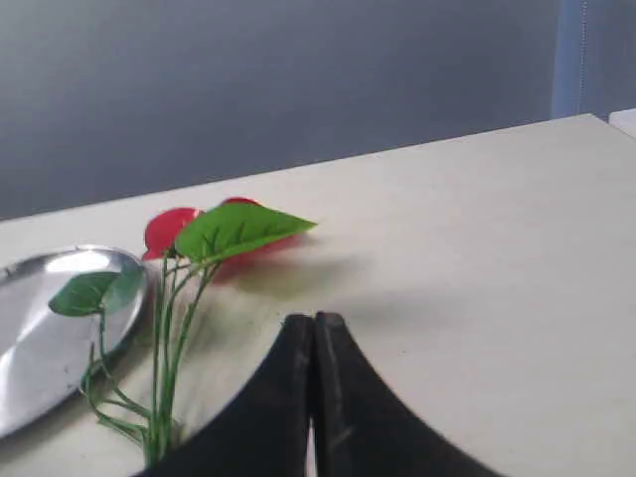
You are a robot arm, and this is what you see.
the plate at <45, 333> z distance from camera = 18.2 inches
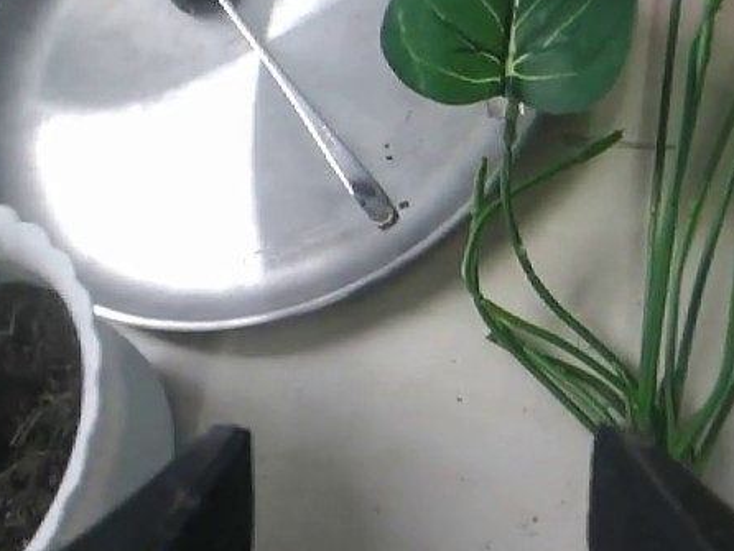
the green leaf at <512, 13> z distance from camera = 9.6 inches
